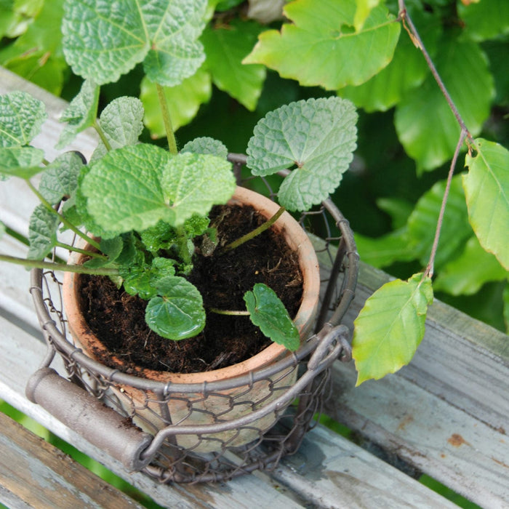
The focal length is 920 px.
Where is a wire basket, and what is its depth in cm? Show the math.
Location: (193, 413)
Edges: (67, 425), (347, 337)
Size in pixels = √((347 - 67)² + (425 - 337)²) = 294 px
Actual size ≈ 15.9 cm
Distance from the camera = focal length · actual size / size in pixels = 920 · 15.9 / 294 = 49.8 cm
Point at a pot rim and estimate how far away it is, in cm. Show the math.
Location: (268, 352)
Edges: (87, 356), (316, 269)
Size in pixels = √((316 - 87)² + (356 - 269)²) = 245 px
Actual size ≈ 13.5 cm
Distance from the camera = focal length · actual size / size in pixels = 920 · 13.5 / 245 = 50.7 cm
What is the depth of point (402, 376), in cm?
61.1
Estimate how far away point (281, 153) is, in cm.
48.1
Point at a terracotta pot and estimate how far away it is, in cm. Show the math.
Location: (229, 398)
Edges: (137, 425), (316, 263)
Size in pixels = √((316 - 137)² + (425 - 263)²) = 241 px
Actual size ≈ 13.1 cm
Distance from the camera = focal length · actual size / size in pixels = 920 · 13.1 / 241 = 50.0 cm
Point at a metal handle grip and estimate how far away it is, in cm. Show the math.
Location: (89, 417)
Edges: (31, 377), (149, 459)
Size in pixels = √((149 - 31)² + (459 - 377)²) = 144 px
Actual size ≈ 7.4 cm
Distance from the camera = focal length · actual size / size in pixels = 920 · 7.4 / 144 = 47.3 cm
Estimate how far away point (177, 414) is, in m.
0.494
